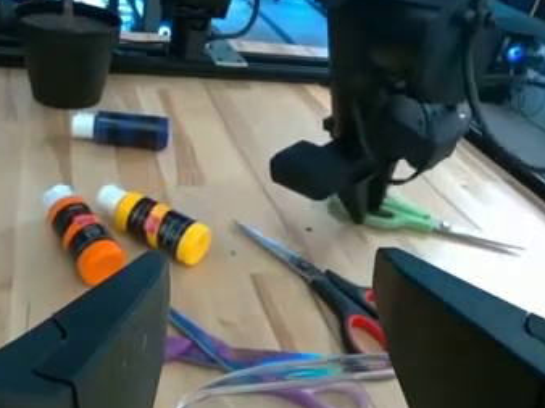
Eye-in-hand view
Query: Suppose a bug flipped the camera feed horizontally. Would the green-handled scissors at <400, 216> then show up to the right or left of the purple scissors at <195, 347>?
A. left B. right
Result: A.
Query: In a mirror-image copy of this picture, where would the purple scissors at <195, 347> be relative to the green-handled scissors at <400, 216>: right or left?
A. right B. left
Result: A.
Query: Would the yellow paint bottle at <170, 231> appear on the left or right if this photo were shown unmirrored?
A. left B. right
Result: A.
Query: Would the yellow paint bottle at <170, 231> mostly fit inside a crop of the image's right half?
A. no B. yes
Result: A.
